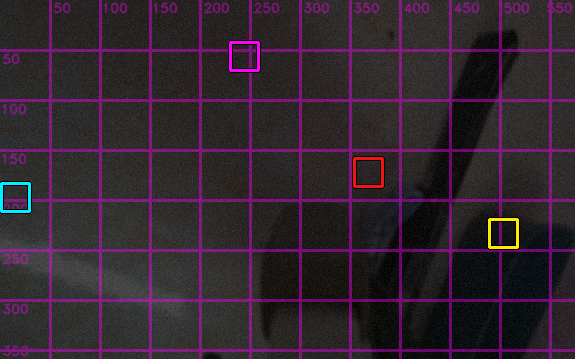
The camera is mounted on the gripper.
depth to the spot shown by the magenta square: 21.6 centimetres
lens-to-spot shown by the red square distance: 29.4 centimetres
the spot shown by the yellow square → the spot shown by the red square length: 18.5 centimetres
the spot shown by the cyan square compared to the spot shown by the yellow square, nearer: The spot shown by the cyan square
